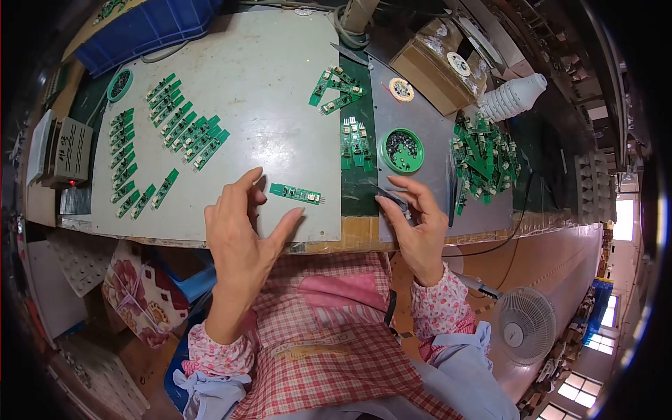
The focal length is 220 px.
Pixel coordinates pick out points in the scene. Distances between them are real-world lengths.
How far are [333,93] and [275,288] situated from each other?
374 mm

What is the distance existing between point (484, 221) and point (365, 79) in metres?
0.337

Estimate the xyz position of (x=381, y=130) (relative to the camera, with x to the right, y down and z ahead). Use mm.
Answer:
(72, -116, 295)

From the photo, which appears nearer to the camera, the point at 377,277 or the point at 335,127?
the point at 335,127

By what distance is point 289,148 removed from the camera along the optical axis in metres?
0.264

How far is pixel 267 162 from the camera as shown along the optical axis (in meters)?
0.259

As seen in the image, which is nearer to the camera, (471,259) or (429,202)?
(429,202)

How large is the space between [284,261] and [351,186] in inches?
9.53

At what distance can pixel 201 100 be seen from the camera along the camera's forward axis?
0.781ft

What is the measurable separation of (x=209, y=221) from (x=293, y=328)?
0.798 feet

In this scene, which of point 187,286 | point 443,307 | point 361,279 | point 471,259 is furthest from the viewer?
point 471,259

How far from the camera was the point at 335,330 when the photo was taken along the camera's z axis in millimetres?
310

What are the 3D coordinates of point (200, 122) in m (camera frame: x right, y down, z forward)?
(-0.181, -0.120, 0.239)

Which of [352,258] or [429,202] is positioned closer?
[429,202]

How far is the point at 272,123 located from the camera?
26.1cm

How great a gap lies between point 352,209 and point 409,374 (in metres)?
0.232

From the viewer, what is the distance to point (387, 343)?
0.255 meters

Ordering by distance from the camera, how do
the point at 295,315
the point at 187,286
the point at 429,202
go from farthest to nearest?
1. the point at 187,286
2. the point at 295,315
3. the point at 429,202

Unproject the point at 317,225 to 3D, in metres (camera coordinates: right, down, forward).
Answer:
(-0.018, 0.020, 0.272)

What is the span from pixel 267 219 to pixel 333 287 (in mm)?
222

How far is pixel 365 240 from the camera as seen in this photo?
28.8 cm

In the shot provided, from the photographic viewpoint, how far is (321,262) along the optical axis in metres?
0.478

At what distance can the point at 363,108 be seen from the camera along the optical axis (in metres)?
0.286
